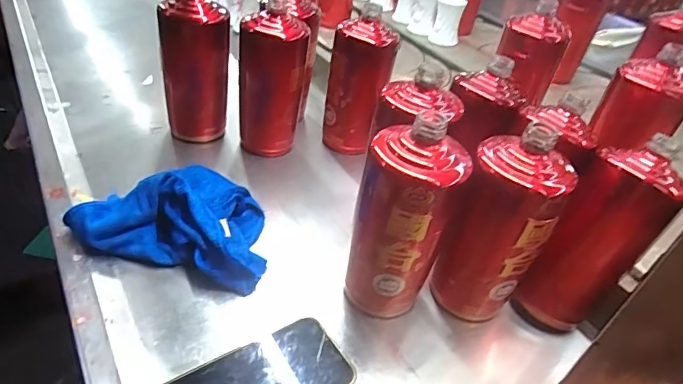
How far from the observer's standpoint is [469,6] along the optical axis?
3.056ft

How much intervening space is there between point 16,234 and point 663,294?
1.188m

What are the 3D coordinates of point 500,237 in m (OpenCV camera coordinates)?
(0.133, 0.038, 0.382)

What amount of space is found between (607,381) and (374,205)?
0.647 feet

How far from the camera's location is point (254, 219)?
517 mm

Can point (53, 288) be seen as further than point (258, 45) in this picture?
Yes

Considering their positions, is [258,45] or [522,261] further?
[258,45]

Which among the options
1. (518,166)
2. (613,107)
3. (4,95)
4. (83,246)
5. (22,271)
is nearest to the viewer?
(518,166)

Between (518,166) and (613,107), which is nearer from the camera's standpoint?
(518,166)

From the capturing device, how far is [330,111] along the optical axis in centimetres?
63.7

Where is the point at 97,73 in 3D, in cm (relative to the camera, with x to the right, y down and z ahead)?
(-70.3, -34.2, 131.2)

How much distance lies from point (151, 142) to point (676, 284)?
154.0 centimetres

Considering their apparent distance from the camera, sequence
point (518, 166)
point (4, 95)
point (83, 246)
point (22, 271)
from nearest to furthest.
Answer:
point (518, 166) → point (83, 246) → point (22, 271) → point (4, 95)

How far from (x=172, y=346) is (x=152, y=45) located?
0.988m

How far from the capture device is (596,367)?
252 mm

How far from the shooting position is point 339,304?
45.3cm

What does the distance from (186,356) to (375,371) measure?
6.34 inches

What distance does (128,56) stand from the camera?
1.225 m

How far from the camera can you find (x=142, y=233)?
448 millimetres

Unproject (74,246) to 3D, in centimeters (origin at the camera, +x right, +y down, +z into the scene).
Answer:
(-25.9, 5.3, 44.2)

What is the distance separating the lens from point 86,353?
1.186 feet

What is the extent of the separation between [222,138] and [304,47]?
17.9 centimetres

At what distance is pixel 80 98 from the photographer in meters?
1.389
